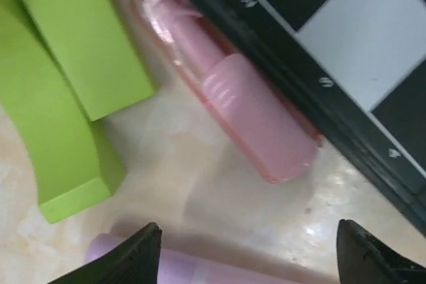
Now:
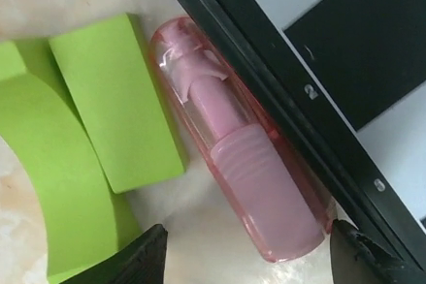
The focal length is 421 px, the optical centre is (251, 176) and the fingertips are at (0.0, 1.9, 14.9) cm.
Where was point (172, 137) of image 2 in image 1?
[138, 61]
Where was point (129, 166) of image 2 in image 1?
[102, 93]
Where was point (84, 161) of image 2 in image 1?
[60, 95]
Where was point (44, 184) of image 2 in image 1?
[25, 122]
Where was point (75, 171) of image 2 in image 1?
[52, 105]
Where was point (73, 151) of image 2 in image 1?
[48, 87]
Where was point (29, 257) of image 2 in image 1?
[21, 206]
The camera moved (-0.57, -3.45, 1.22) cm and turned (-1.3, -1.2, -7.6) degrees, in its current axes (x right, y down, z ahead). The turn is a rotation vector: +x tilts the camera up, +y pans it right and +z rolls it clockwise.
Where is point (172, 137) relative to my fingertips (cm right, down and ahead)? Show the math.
Same point in image 1: (138, 61)
Lens distortion: small
Without the rotation = (138, 61) rotated by (1.3, 1.2, 7.6) degrees = (163, 38)
Shift in y = 38 − 137 = -99 px
Pixels from centre = 38 − 176 = -138 px
Depth = (focal length × move down − pixels from centre × move ahead) / shift = (421 × (-3.45) − (-138) × 1.22) / (-99) = (-1452.45 − (-168.36)) / (-99) = -1284.09 / (-99) = 13.0 cm
Right of the camera = (x − centre x) × depth / focal length = (172 − 251) × 13.0 / 421 = -2.4 cm
Down from the camera = (y − centre y) × depth / focal length = (137 − 176) × 13.0 / 421 = -1.2 cm
Offset = (right, down, depth) − fingertips = (-2.4, -1.2, 13.0) − (0.0, 1.9, 14.9) = (-2.4, -3.1, -1.9) cm
Is that point where the fingertips would close? no
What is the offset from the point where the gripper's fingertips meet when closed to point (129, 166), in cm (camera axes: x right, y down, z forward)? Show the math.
Same point in image 1: (102, 93)
Lens distortion: small
Without the rotation = (102, 93) rotated by (1.3, 1.2, 7.6) degrees = (124, 65)
Shift in y = 65 − 166 = -101 px
Pixels from centre = 65 − 176 = -111 px
Depth = (focal length × move down − pixels from centre × move ahead) / shift = (421 × (-3.45) − (-111) × 1.22) / (-101) = (-1452.45 − (-135.42)) / (-101) = -1317.03 / (-101) = 13.0 cm
Right of the camera = (x − centre x) × depth / focal length = (129 − 251) × 13.0 / 421 = -3.8 cm
Down from the camera = (y − centre y) × depth / focal length = (166 − 176) × 13.0 / 421 = -0.3 cm
Offset = (right, down, depth) − fingertips = (-3.8, -0.3, 13.0) − (0.0, 1.9, 14.9) = (-3.8, -2.2, -1.9) cm
Is that point where the fingertips would close? no
